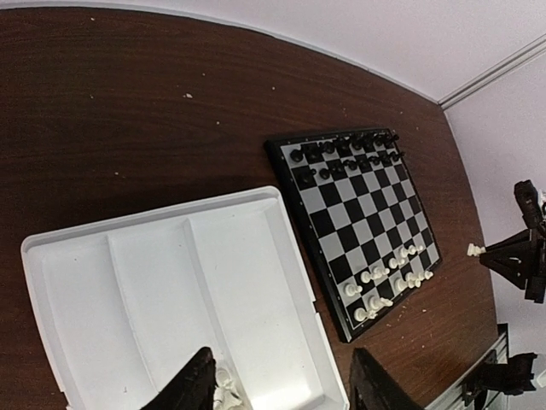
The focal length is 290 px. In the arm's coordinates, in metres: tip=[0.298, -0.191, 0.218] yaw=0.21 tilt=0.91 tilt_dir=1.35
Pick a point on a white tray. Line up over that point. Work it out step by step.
White tray: pixel (131, 292)
Going straight down, the gripper lands at: (186, 331)
Gap right in the picture ≈ -0.057 m
Gap up in the picture ≈ 0.033 m
Picture right, in the arm's axes = (cos(yaw), sin(yaw)) = (cos(0.21), sin(0.21)) = (0.978, 0.208)
Picture up, in the arm's axes = (-sin(yaw), cos(yaw)) = (-0.208, 0.978)
Move = gap right · picture right + gap up · picture up = -0.057 · (0.978, 0.208) + 0.033 · (-0.208, 0.978) = (-0.063, 0.020) m
New position = tip + move = (0.298, -0.191) + (-0.063, 0.020) = (0.235, -0.171) m
Distance to move = √((-0.063)² + 0.020²) = 0.066 m
Lined up before the move (within 0.02 m)? 0.066 ≥ 0.02, so no
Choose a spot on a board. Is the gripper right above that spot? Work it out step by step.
Board: pixel (357, 213)
Going straight down, the gripper lands at: (186, 331)
Gap right in the picture ≈ 0.219 m
Gap up in the picture ≈ 0.164 m
Picture right, in the arm's axes = (cos(yaw), sin(yaw)) = (cos(0.21), sin(0.21)) = (0.978, 0.208)
Picture up, in the arm's axes = (-sin(yaw), cos(yaw)) = (-0.208, 0.978)
Move = gap right · picture right + gap up · picture up = 0.219 · (0.978, 0.208) + 0.164 · (-0.208, 0.978) = (0.180, 0.206) m
New position = tip + move = (0.298, -0.191) + (0.180, 0.206) = (0.478, 0.015) m
Distance to move = √(0.180² + 0.206²) = 0.274 m
Lined up (within 0.02 m)? 0.274 ≥ 0.02, so no
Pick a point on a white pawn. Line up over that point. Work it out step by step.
White pawn: pixel (353, 289)
Going straight down, the gripper lands at: (186, 331)
Gap right in the picture ≈ 0.201 m
Gap up in the picture ≈ 0.054 m
Picture right, in the arm's axes = (cos(yaw), sin(yaw)) = (cos(0.21), sin(0.21)) = (0.978, 0.208)
Picture up, in the arm's axes = (-sin(yaw), cos(yaw)) = (-0.208, 0.978)
Move = gap right · picture right + gap up · picture up = 0.201 · (0.978, 0.208) + 0.054 · (-0.208, 0.978) = (0.185, 0.095) m
New position = tip + move = (0.298, -0.191) + (0.185, 0.095) = (0.483, -0.096) m
Distance to move = √(0.185² + 0.095²) = 0.208 m
Lined up before the move (within 0.02 m)? 0.208 ≥ 0.02, so no
